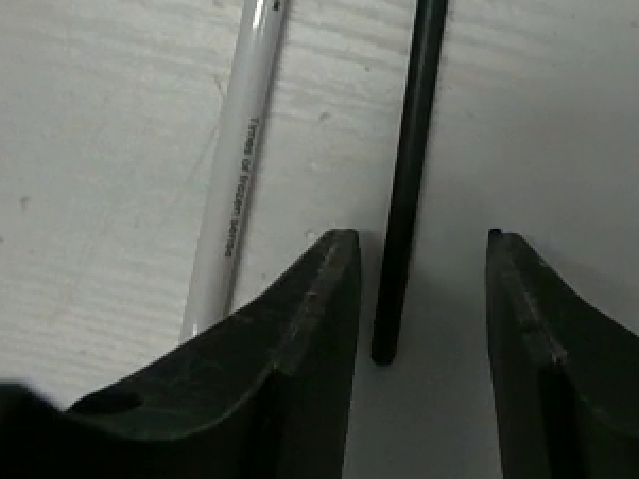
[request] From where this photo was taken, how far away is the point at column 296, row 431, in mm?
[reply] About 84 millimetres.
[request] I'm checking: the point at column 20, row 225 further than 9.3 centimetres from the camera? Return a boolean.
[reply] True
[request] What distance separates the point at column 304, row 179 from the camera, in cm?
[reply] About 15.2 centimetres.
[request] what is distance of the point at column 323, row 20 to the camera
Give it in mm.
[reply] About 148 millimetres.
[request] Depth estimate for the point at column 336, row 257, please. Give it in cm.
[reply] About 12.9 centimetres.
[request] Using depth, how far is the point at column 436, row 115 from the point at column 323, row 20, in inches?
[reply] About 1.0 inches.
